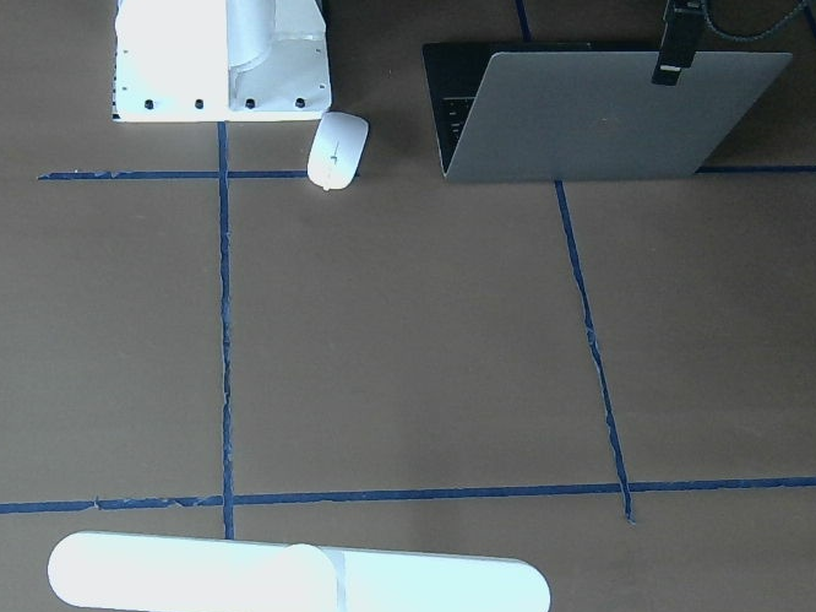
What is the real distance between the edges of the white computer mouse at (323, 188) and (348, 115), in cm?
10.6
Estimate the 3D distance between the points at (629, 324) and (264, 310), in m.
0.41
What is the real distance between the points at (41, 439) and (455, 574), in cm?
51.5
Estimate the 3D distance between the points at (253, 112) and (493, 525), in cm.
56.1
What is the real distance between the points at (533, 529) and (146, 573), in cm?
49.7
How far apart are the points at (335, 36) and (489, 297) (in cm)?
41.1
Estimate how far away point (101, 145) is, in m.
1.01
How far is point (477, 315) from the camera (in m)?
0.93
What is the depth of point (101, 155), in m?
1.00
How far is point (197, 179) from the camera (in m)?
0.99
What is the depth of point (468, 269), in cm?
96.3
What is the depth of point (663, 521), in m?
0.85
